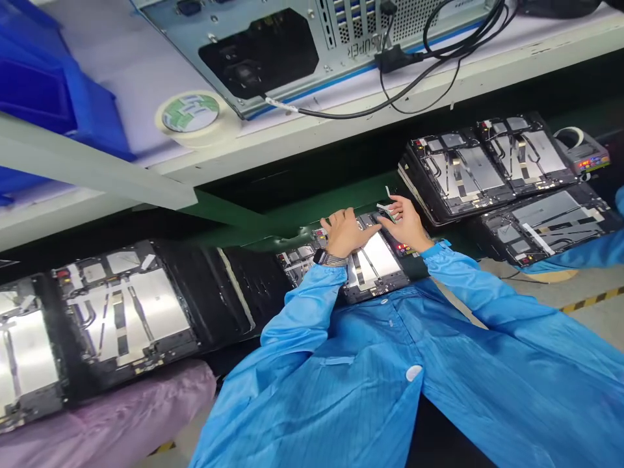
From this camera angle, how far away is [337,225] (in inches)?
17.00

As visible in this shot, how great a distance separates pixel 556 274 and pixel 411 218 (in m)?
0.994

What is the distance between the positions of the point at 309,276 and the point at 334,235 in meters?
0.113

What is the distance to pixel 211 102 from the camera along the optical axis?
0.331 m

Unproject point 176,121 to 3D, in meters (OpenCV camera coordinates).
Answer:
(-0.182, -0.212, 0.356)

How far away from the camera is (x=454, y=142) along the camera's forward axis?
1.254 feet

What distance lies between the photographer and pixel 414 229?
0.371m

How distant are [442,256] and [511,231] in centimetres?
18.1

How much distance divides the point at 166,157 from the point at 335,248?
0.304 m

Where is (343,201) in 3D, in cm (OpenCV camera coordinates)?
(12.3, -16.6, 79.3)

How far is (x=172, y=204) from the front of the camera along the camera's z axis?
38.7cm

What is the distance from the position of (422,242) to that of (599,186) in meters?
0.807

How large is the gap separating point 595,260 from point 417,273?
72.7 cm

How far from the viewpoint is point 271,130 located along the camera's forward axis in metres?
0.326

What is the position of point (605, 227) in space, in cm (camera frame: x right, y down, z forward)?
(59.8, -2.0, 27.3)

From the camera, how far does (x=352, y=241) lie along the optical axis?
383mm

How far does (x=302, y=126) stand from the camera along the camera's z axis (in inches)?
12.16

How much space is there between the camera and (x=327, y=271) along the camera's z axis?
372mm
